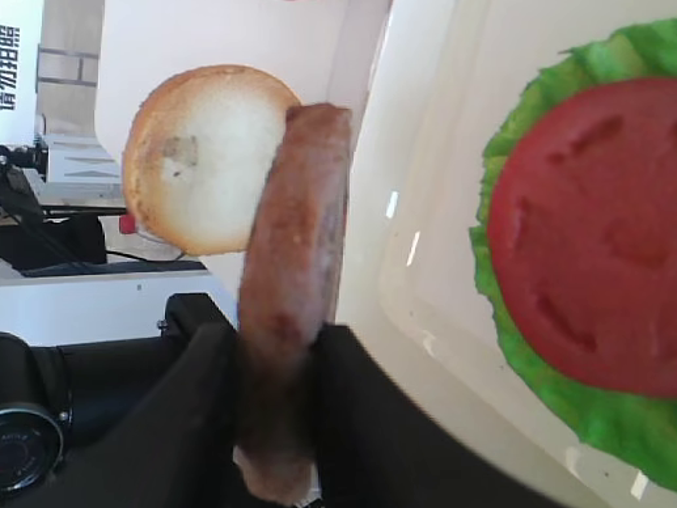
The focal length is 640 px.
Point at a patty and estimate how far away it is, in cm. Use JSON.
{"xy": [292, 258], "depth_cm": 11.0}
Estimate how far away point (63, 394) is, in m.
0.403
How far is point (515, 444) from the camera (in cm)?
23.0
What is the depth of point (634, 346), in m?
0.163
